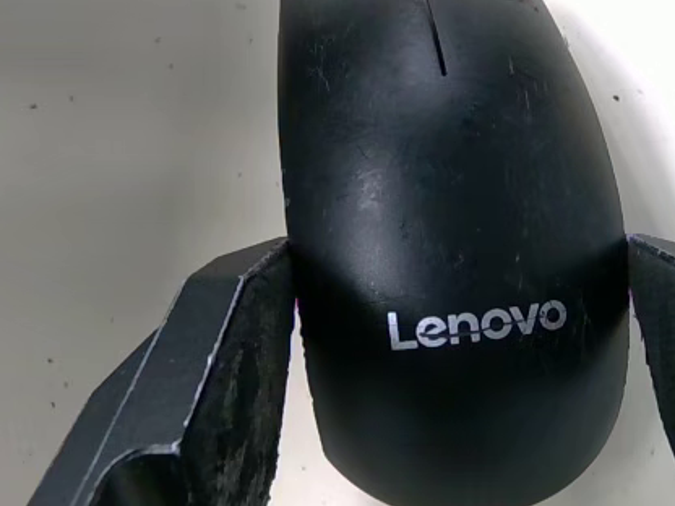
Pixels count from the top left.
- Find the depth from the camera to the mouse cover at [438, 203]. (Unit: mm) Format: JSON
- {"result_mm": 88}
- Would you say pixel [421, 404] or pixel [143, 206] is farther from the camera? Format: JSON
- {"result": "pixel [143, 206]"}
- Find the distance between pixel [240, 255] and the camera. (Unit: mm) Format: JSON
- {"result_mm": 88}
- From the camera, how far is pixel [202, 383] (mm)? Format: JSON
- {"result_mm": 61}
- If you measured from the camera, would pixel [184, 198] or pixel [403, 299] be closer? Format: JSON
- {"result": "pixel [403, 299]"}
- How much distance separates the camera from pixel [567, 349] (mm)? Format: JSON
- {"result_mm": 85}
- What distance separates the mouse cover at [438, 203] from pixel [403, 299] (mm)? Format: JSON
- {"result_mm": 14}
